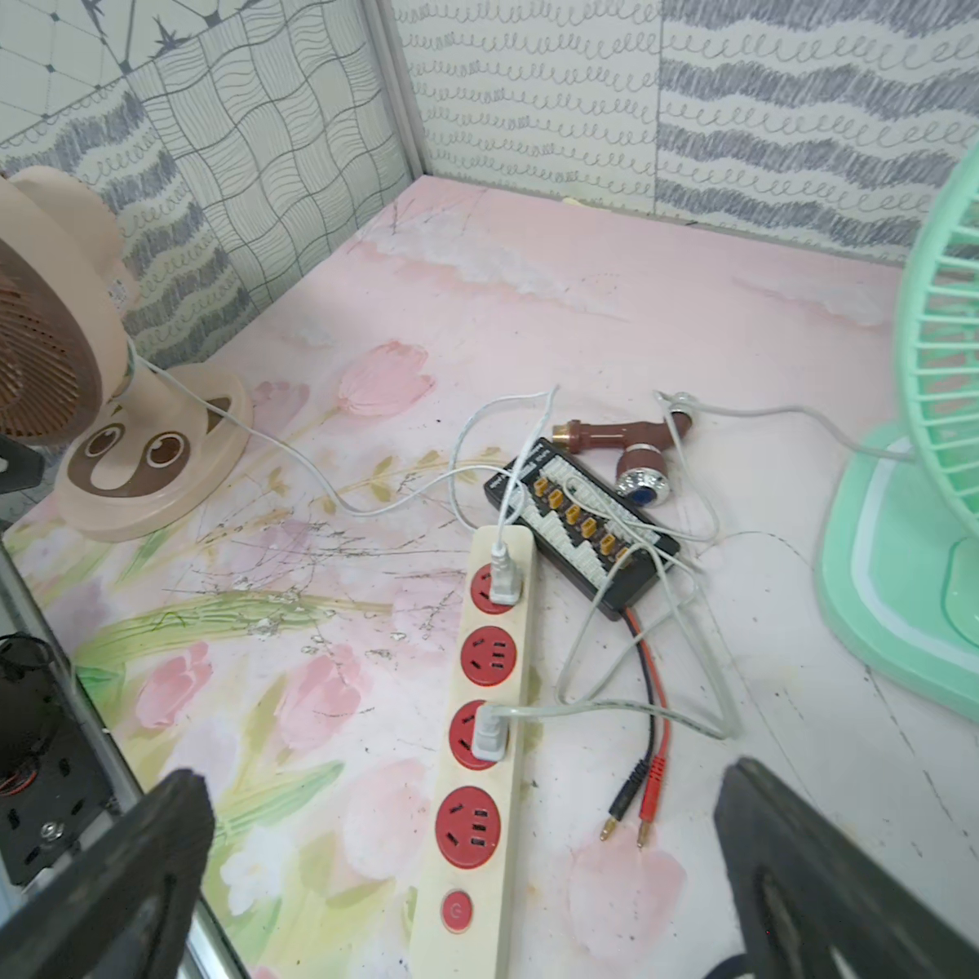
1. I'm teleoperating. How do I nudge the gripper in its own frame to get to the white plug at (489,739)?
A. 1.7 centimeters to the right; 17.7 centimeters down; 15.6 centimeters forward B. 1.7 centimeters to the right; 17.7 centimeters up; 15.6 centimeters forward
A
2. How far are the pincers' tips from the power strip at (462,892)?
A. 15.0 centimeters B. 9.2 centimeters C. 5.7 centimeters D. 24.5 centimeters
D
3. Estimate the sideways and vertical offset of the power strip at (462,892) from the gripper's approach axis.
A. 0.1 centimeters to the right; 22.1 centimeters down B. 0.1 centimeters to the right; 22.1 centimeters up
A
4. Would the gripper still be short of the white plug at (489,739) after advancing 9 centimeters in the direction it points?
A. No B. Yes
B
